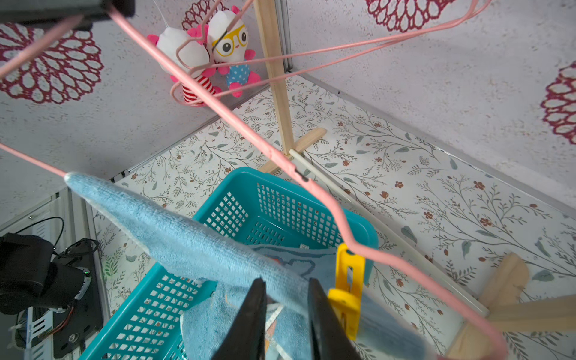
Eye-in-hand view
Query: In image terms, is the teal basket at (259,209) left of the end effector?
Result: Yes.
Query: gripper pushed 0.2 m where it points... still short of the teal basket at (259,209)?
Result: Yes.
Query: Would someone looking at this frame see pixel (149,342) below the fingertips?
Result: Yes.
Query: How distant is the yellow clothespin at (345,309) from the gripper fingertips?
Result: Approximately 2.7 cm.
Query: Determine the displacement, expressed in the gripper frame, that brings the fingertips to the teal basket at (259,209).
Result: Left: 5.9 cm / down: 15.7 cm / forward: 28.4 cm.
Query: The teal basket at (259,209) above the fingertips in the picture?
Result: Yes.
